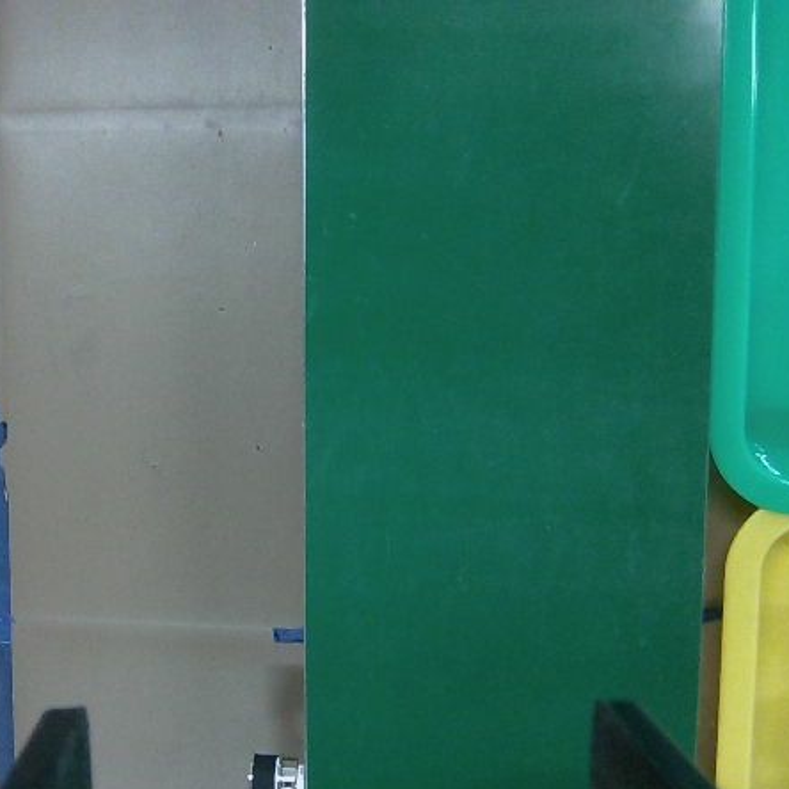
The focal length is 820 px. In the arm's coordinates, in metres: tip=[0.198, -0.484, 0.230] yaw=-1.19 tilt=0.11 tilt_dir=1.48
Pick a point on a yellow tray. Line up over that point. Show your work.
Yellow tray: pixel (779, 733)
Going straight down, the gripper lands at: (347, 560)
Error right in the picture ~ 0.196 m
Error up in the picture ~ -0.095 m
Picture right, in the arm's axes = (cos(yaw), sin(yaw)) = (cos(-1.19), sin(-1.19)) = (0.372, -0.928)
Picture up, in the arm's axes = (-sin(yaw), cos(yaw)) = (0.928, 0.372)
Move = error right * picture right + error up * picture up = 0.196 * (0.372, -0.928) + (-0.095) * (0.928, 0.372) = (-0.015, -0.217) m
New position = tip + move = (0.198, -0.484) + (-0.015, -0.217) = (0.183, -0.701) m
Length of the move = sqrt((-0.015)**2 + (-0.217)**2) = 0.218 m
Lined up already (within 0.02 m)? 0.218 >= 0.02, so no
